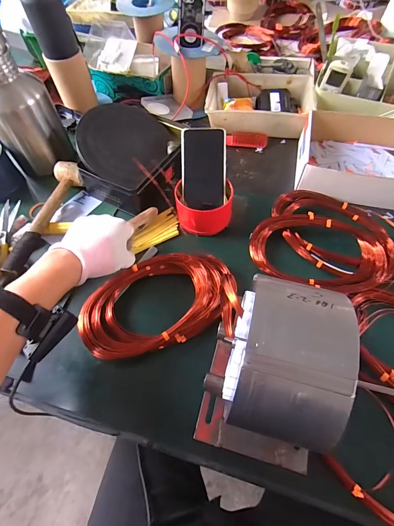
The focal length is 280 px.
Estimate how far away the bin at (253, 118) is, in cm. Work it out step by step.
Edges: (205, 103), (315, 107)
Physical size ~ 26.8 cm
Apparent size = sqrt((315 - 205)**2 + (107 - 103)**2) = 110 px
Distance from the camera = focal length * physical size / apparent size = 280 * 26.8 / 110 = 68.2 cm
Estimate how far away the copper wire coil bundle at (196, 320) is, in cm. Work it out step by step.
Edges: (77, 321), (237, 287)
Physical size ~ 25.4 cm
Apparent size = sqrt((237 - 77)**2 + (321 - 287)**2) = 164 px
Distance from the camera = focal length * physical size / apparent size = 280 * 25.4 / 164 = 43.4 cm
